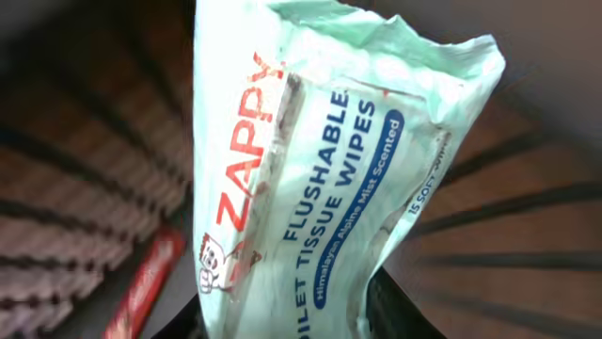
Estimate, in the real 3D scene, the distance from pixel (232, 300) to pixel (466, 121).
a: 10.6 cm
b: 7.2 cm
Answer: b
is pixel (466, 121) closer than 10 cm to the camera
a: No
b: Yes
Answer: b
For this image, is the camera closer to pixel (355, 261) or not, when compared with pixel (34, 185)?
a: Yes
b: No
Answer: a
Check whether the distance from the camera to pixel (100, 301) exceeds 20 cm.
a: No
b: Yes
Answer: b
the depth at pixel (232, 300)?
a: 6.8 cm
b: 3.9 cm
Answer: a
